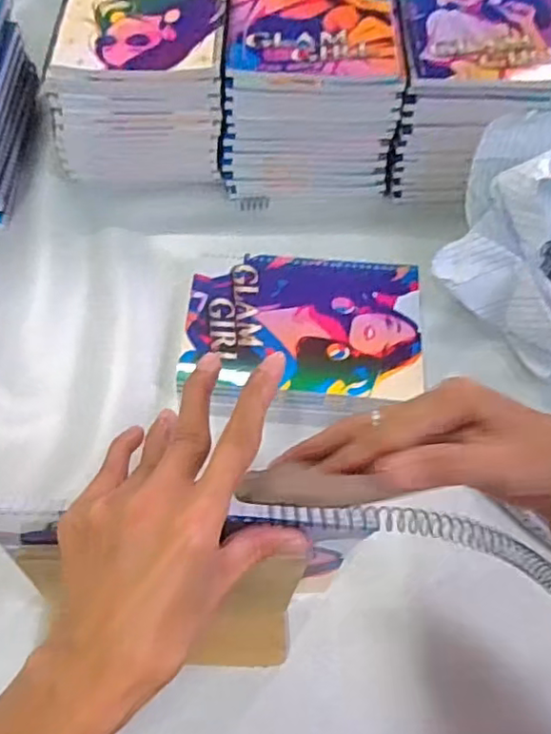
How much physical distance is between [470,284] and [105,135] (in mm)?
363

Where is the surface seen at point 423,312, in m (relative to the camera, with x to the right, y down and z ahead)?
(0.130, -0.045, 0.593)

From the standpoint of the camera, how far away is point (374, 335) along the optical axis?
54.0cm

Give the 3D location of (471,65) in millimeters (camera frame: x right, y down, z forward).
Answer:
(162, -250, 602)

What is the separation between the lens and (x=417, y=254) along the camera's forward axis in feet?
2.01

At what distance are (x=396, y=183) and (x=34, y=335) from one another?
0.38 meters

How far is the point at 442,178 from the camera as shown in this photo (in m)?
0.65

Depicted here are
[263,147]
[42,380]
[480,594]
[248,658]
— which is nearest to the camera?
[248,658]

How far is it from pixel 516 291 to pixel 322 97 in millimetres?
240

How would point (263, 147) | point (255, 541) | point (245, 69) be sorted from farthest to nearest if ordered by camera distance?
1. point (263, 147)
2. point (245, 69)
3. point (255, 541)

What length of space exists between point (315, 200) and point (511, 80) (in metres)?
0.19

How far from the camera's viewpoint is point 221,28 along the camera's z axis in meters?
0.61

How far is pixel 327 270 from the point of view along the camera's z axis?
22.74 inches

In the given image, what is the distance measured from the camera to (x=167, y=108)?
0.60m

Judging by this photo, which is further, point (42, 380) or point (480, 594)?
point (42, 380)

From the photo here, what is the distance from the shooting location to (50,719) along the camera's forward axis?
0.730ft

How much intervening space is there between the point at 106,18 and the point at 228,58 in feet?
0.44

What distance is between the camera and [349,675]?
398 mm

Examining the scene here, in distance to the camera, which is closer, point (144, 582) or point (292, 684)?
point (144, 582)

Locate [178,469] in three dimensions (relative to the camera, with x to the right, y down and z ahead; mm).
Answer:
(-43, 45, 264)

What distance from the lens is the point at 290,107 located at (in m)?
0.61

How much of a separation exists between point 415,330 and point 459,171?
0.19 metres

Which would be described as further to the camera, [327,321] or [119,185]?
[119,185]
